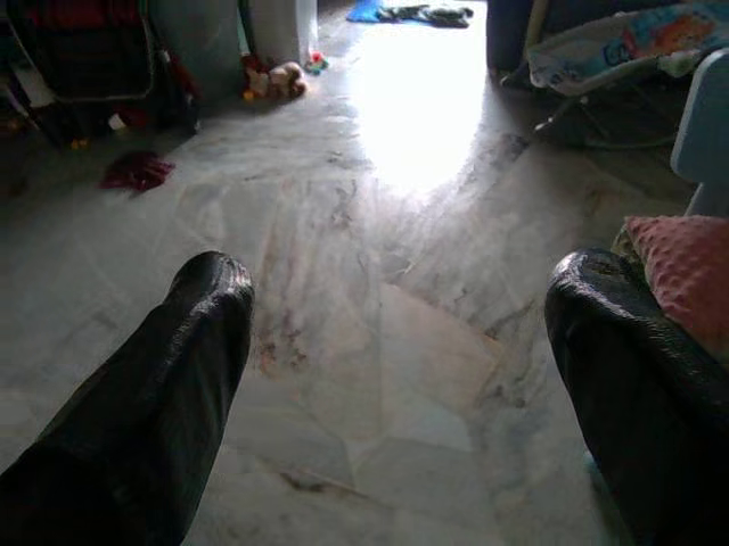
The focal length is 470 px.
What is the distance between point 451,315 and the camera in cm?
107.7

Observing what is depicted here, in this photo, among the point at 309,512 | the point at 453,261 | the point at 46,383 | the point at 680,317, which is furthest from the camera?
the point at 453,261

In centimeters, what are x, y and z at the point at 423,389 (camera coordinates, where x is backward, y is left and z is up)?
(-94.8, -10.5, -23.5)

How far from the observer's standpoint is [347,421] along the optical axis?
0.905 metres

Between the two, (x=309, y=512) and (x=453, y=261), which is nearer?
(x=309, y=512)

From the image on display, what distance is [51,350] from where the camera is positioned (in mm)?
1018

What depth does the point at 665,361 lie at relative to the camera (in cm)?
6.5

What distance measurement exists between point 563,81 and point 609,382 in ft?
5.403

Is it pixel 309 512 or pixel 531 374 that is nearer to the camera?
pixel 309 512

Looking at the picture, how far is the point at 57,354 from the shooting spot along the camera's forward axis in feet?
3.323

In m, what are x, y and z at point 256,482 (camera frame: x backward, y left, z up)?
(-0.839, 0.206, -0.377)

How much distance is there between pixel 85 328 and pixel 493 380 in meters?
0.913

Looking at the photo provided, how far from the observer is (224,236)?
50.04 inches

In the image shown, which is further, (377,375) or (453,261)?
(453,261)

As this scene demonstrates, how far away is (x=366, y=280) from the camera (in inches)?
45.40

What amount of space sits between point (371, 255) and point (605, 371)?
44.96 inches

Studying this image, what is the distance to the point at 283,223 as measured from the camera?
51.33 inches

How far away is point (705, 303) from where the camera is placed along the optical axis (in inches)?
22.27

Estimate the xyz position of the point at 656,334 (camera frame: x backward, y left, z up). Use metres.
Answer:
(-0.068, -0.042, -0.009)

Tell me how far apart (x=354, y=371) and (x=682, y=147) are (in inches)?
27.10

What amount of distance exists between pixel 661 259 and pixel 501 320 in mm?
465

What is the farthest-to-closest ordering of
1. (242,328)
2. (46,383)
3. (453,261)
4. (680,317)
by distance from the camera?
(453,261)
(46,383)
(680,317)
(242,328)

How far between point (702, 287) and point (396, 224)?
81.1 centimetres
